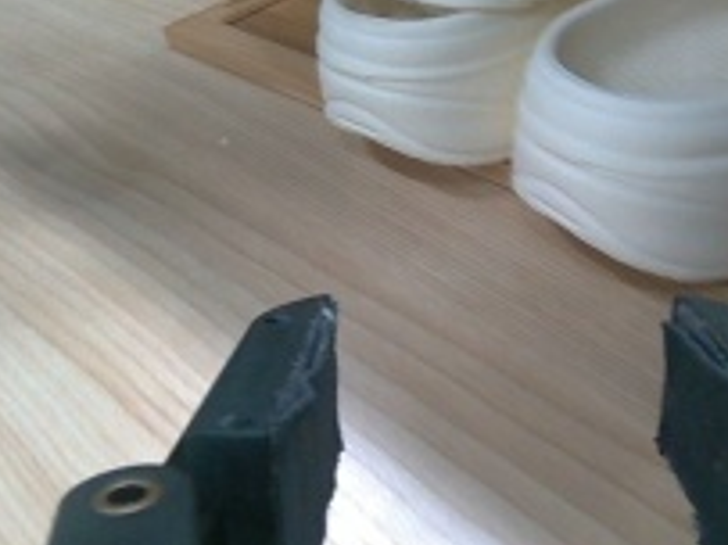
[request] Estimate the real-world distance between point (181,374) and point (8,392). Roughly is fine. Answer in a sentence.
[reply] The segment joining point (181,374) and point (8,392) has a length of 5 cm.
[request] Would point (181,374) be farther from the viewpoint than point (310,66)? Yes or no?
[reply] No.
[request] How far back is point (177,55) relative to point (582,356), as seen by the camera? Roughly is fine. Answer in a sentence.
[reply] Compared with point (582,356), point (177,55) is farther from the lens by 19 cm.
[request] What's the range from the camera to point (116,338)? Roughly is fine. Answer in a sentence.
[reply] Point (116,338) has a depth from the camera of 25 cm.
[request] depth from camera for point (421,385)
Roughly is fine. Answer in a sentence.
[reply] The z-distance from the camera to point (421,385) is 21 cm.
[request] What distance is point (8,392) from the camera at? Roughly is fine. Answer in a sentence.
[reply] Point (8,392) sits 24 cm from the camera.
